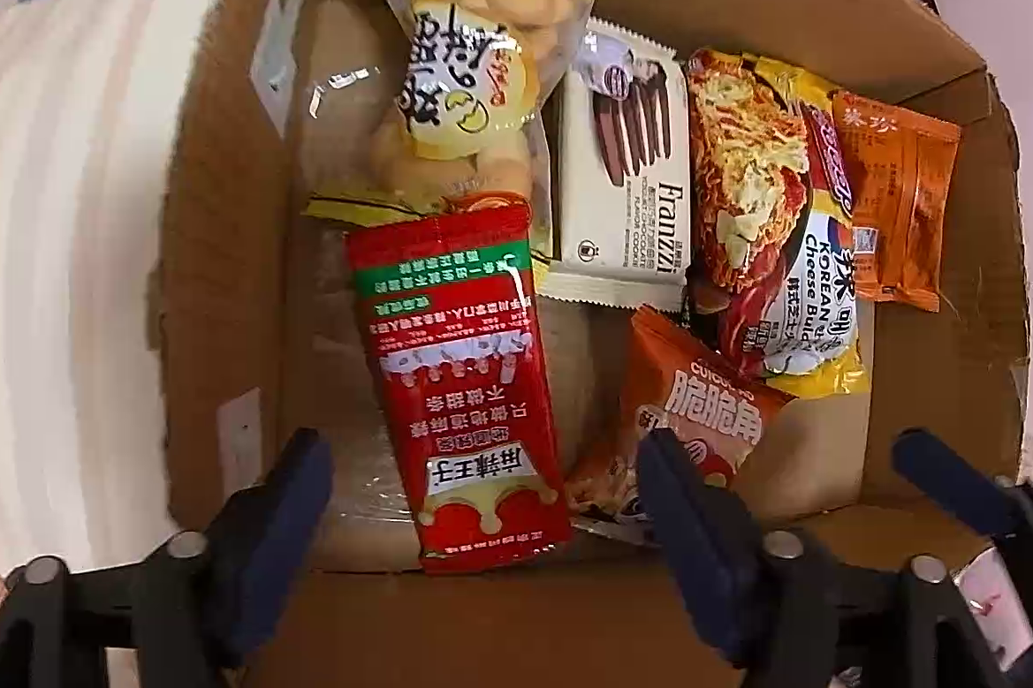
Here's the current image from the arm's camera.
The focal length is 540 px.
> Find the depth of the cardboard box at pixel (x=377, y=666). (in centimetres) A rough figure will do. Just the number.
13
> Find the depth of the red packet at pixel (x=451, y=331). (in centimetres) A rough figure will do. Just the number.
18
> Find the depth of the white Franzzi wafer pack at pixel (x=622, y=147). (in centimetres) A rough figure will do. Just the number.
20
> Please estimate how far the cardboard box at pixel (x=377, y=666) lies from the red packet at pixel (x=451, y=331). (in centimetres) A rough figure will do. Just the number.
11
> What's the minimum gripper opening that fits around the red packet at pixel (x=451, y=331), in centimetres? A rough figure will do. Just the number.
6
